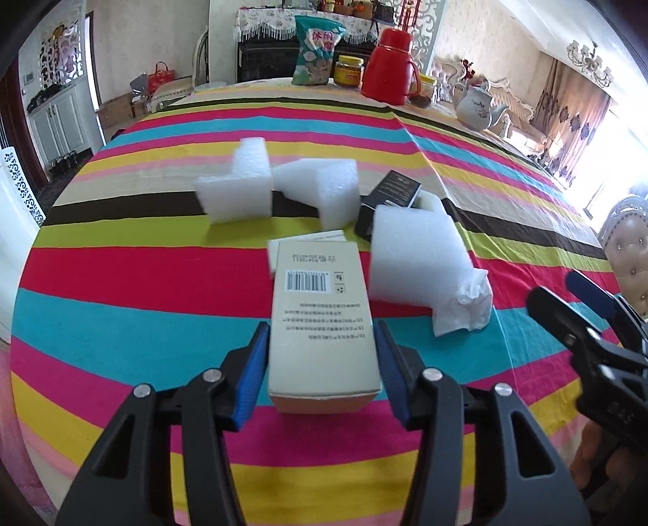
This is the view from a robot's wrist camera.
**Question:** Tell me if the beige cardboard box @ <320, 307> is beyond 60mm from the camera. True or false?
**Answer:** true

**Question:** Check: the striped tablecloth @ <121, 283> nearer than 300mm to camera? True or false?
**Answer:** true

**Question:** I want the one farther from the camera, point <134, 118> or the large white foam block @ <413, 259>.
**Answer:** It would be point <134, 118>.

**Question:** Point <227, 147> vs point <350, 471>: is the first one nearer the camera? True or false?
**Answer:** false

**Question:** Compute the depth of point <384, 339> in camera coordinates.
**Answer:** 104mm, roughly.

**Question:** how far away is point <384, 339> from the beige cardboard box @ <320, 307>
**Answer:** The distance is about 36mm.

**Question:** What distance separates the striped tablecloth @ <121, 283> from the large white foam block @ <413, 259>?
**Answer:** 243mm

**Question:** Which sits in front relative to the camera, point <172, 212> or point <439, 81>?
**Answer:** Point <172, 212>, by the look of it.

